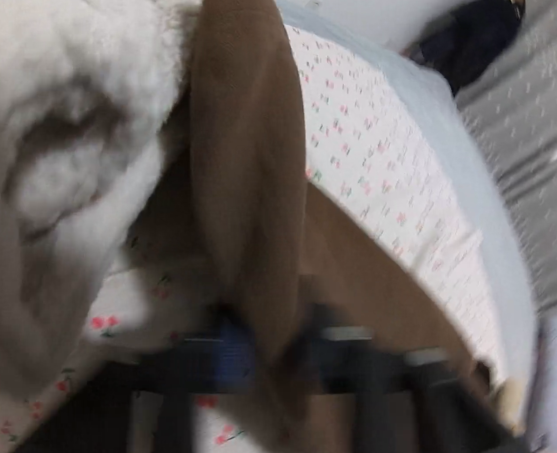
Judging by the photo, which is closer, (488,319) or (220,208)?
(220,208)

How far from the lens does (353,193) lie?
23.6 cm

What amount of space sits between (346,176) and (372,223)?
0.162 feet

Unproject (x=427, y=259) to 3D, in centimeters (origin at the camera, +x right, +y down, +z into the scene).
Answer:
(16.7, 3.8, 27.1)

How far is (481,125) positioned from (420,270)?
6.866ft

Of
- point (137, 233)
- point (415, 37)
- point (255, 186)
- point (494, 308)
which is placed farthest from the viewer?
point (415, 37)

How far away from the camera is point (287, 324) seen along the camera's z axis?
8.9cm

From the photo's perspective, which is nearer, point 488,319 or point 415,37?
point 488,319

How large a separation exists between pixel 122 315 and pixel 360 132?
28.9 cm

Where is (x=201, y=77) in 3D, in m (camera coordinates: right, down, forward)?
(-0.024, -0.045, 0.072)

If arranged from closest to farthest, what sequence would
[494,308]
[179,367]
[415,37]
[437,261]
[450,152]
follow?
1. [179,367]
2. [437,261]
3. [494,308]
4. [450,152]
5. [415,37]

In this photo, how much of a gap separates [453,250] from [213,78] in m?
0.375

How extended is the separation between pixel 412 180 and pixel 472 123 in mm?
2001

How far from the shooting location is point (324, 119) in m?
0.257

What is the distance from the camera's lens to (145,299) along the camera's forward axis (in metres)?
0.111

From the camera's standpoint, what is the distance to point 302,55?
290 millimetres

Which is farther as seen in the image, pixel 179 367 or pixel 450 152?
pixel 450 152

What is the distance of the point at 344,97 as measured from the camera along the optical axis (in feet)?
0.993

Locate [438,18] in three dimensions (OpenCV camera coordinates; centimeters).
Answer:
(121.9, -153.8, 130.9)

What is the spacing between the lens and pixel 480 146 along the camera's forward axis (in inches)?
63.36

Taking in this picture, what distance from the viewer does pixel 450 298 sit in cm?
27.9

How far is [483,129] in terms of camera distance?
5.093 ft
